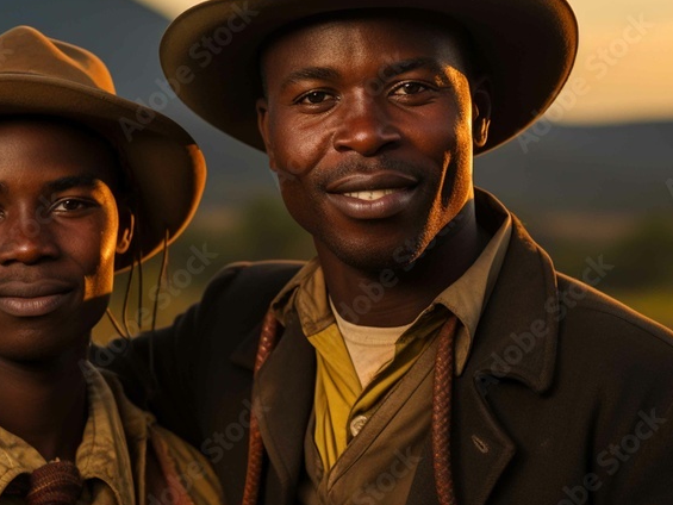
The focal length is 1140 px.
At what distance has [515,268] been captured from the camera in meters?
3.14

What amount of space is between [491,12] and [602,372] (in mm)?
1013

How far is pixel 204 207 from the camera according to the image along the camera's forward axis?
25.8 m

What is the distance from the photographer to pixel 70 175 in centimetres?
300

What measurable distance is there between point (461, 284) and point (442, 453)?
1.56 feet

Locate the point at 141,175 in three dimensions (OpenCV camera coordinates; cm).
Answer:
(-59, -23, 340)

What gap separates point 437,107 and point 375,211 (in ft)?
1.08

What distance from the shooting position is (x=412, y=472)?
2957mm

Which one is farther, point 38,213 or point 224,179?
point 224,179

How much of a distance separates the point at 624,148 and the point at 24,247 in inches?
953

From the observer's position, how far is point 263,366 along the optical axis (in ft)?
11.0

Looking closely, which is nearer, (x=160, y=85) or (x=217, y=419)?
(x=217, y=419)

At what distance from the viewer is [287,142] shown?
305cm

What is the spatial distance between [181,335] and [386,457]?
1060mm

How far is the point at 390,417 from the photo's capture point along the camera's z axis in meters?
2.99

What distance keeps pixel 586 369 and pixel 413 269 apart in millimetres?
540

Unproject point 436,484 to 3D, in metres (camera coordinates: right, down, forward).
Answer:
(0.25, 0.57, 2.83)

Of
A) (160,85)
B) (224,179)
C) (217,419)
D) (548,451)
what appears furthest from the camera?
(224,179)

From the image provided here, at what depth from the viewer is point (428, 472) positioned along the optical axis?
2872 millimetres

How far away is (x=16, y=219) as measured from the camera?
2.92 meters

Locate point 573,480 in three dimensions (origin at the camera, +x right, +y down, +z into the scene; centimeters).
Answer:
(57, 55, 281)

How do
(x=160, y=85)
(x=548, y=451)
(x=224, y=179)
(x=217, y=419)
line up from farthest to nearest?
1. (x=224, y=179)
2. (x=160, y=85)
3. (x=217, y=419)
4. (x=548, y=451)
